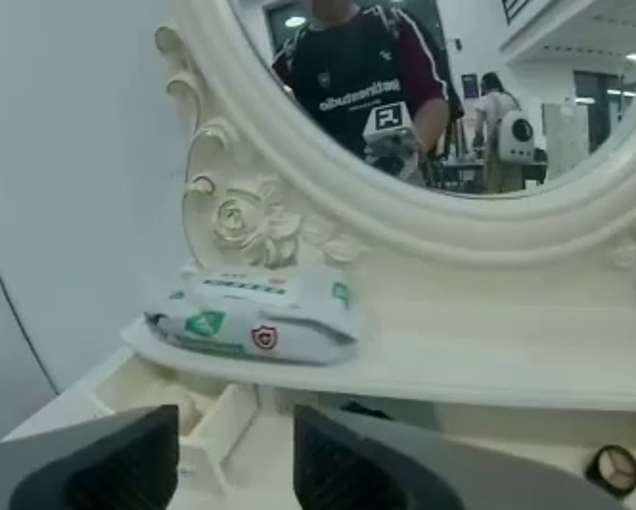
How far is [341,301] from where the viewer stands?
9.31 inches

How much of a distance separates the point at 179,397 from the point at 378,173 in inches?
11.99

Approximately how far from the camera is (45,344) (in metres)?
0.799

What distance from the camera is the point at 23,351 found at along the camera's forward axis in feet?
2.725

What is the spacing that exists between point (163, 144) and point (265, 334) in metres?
0.285

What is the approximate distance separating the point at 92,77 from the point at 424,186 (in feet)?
1.533

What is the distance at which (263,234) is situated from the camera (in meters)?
0.305

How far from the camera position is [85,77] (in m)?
0.309

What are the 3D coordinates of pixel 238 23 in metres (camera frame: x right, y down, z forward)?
(-0.066, -0.237, 0.245)

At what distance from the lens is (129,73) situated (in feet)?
0.965

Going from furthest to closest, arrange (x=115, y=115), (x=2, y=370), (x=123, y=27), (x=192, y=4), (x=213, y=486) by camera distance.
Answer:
1. (x=2, y=370)
2. (x=115, y=115)
3. (x=123, y=27)
4. (x=192, y=4)
5. (x=213, y=486)

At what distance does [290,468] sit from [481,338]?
0.197 metres

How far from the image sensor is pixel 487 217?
0.797 feet

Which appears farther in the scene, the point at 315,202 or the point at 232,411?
the point at 315,202

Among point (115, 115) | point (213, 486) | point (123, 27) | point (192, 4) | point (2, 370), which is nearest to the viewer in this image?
point (213, 486)

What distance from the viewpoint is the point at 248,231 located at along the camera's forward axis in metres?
0.298

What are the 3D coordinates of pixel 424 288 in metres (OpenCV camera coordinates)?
(0.106, 0.032, 0.292)

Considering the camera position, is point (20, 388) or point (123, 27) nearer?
point (123, 27)

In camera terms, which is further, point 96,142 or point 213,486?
point 96,142

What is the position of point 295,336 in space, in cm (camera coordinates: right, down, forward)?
(-1.5, 5.9, 20.7)

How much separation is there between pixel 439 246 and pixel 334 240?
9.9 cm

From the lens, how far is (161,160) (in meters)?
0.335

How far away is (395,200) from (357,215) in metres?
0.036
